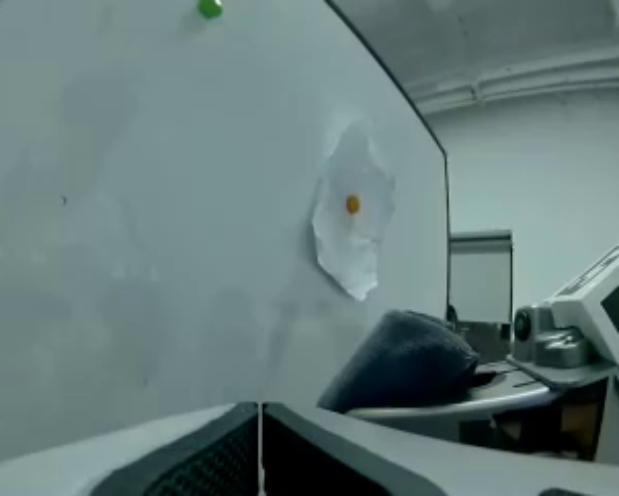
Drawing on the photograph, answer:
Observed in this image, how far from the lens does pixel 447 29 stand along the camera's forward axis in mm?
2345

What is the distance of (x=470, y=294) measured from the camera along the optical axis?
235.5 cm

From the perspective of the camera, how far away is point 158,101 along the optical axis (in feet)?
0.837

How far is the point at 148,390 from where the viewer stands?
0.230 metres

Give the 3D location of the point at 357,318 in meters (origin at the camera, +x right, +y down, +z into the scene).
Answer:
(0.082, 0.118, 0.515)

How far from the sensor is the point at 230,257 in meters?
0.314

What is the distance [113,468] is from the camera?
2.12 inches

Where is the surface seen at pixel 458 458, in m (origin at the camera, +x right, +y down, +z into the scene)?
(0.041, 0.054, 0.069)

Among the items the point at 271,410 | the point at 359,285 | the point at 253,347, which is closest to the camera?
the point at 271,410

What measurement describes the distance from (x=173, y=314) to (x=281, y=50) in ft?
1.287

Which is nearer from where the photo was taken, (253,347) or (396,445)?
(396,445)

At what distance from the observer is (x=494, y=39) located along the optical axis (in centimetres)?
226.9

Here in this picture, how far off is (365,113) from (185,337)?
0.538 m

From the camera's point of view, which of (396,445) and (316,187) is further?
(316,187)

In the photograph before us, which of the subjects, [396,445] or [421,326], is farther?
[421,326]

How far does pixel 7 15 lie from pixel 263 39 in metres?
0.311

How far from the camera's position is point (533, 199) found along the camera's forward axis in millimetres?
2095

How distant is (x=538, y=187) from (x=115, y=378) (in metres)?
2.705

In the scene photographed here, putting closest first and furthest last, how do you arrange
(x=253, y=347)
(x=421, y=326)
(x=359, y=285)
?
(x=421, y=326)
(x=253, y=347)
(x=359, y=285)

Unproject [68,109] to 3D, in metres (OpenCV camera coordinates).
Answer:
(-0.187, -0.114, 0.189)

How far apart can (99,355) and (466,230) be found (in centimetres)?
257.5

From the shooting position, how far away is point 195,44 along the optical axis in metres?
0.291
